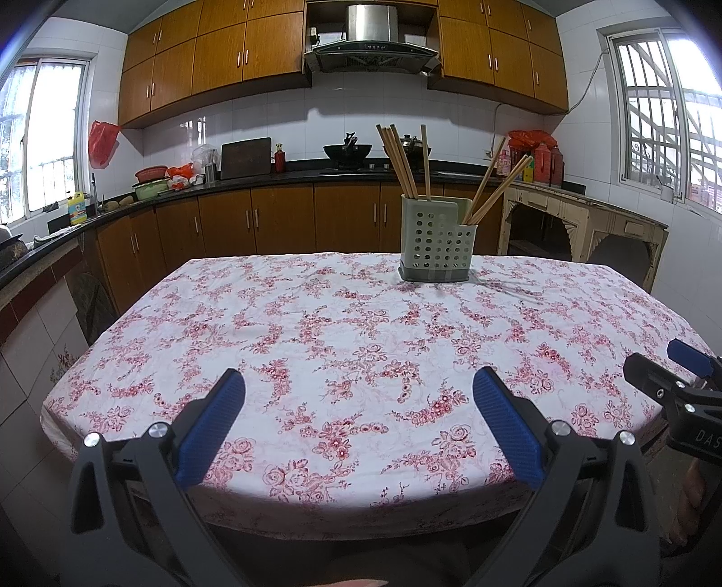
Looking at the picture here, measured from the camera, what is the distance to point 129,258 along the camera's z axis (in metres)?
1.245

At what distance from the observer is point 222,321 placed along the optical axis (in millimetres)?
362

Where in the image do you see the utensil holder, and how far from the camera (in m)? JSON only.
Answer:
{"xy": [436, 242], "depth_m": 0.452}

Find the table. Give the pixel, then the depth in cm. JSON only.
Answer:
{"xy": [316, 474], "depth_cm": 17.5}

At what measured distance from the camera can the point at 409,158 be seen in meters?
1.631

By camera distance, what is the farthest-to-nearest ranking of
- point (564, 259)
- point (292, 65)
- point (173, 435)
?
point (292, 65) > point (564, 259) > point (173, 435)

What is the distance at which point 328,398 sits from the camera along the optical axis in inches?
9.77

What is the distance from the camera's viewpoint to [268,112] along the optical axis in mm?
1729

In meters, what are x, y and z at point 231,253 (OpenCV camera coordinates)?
(-0.828, -0.267, 1.642)

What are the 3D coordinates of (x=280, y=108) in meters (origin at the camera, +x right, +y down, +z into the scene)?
(-0.609, -1.434, 1.718)

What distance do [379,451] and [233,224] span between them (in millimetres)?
1676

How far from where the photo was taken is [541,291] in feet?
1.487

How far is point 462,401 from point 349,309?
211mm

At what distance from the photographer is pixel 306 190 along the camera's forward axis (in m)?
1.497

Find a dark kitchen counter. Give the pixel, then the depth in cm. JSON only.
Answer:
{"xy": [253, 181], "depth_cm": 149.5}

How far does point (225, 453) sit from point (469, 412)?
0.717 feet

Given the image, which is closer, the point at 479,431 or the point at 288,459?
the point at 288,459

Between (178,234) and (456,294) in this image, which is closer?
(456,294)

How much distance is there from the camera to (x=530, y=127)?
69.69 inches

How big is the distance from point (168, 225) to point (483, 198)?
208.1cm
